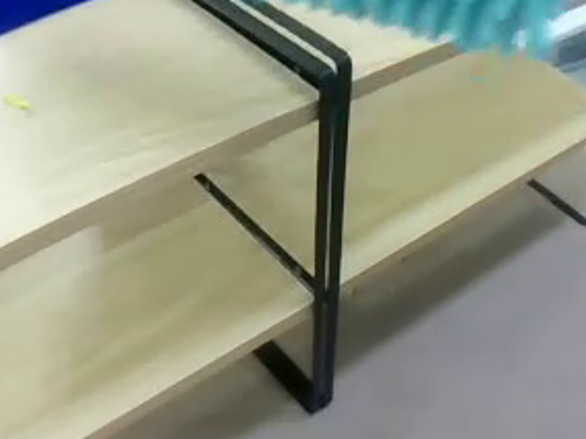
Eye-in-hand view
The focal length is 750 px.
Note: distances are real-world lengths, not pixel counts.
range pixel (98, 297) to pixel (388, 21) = 35.3 centimetres
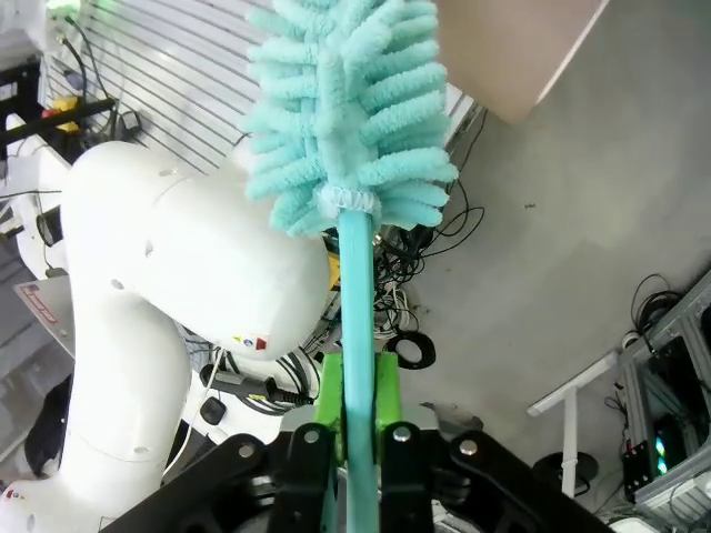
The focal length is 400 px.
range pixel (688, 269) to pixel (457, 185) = 90.1 centimetres
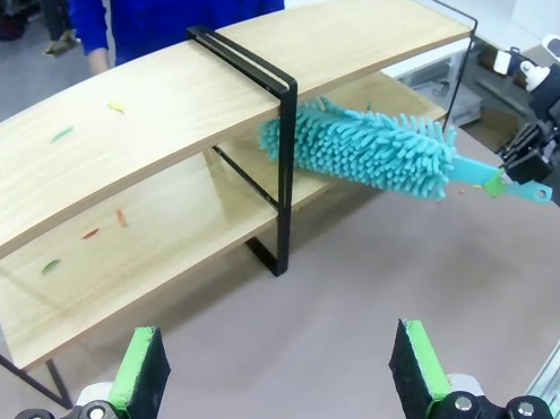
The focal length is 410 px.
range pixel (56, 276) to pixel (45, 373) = 19.8 centimetres
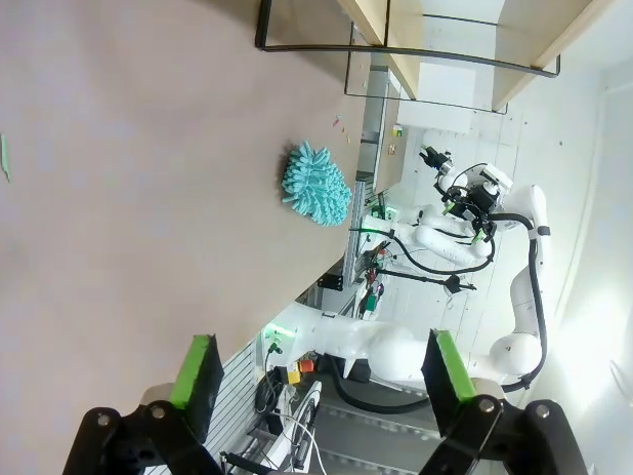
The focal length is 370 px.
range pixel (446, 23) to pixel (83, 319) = 273.1 centimetres
